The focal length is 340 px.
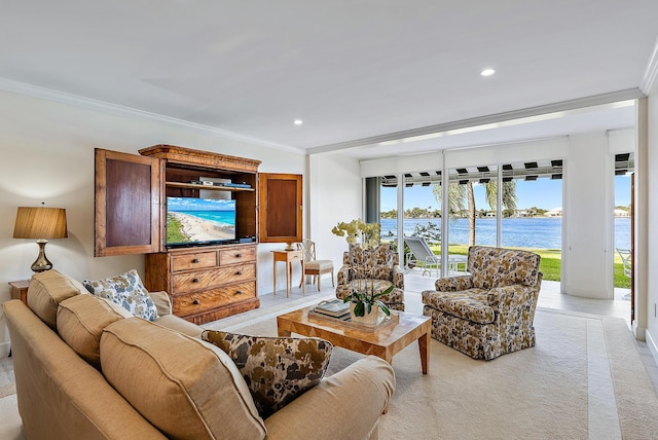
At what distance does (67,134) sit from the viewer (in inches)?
133

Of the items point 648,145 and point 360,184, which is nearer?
point 648,145

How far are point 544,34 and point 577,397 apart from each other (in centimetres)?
249

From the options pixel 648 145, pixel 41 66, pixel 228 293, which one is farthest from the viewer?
pixel 228 293

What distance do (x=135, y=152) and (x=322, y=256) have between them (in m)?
3.61

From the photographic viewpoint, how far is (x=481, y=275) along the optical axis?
11.8 feet

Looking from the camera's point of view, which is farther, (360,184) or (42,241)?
(360,184)

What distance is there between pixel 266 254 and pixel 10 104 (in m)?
3.49

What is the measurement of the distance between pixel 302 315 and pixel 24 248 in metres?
2.65

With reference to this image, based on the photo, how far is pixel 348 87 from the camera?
3244 millimetres

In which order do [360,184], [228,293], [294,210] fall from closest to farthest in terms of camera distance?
1. [228,293]
2. [294,210]
3. [360,184]

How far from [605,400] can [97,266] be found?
4.58 meters

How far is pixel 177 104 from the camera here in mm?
3645

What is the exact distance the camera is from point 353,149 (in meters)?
5.68

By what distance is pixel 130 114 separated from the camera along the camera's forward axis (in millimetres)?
3789

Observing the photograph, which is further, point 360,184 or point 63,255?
point 360,184

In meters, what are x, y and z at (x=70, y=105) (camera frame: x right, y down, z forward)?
(-2.60, -1.15, 3.39)

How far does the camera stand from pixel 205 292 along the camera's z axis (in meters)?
3.96

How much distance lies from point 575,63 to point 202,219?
13.2 ft

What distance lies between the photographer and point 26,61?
8.63 ft

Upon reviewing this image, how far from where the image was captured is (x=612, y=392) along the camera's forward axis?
239 centimetres

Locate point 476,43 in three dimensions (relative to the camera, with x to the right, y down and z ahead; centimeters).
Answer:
(105, -126, 240)

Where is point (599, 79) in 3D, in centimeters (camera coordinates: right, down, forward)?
(244, -126, 303)
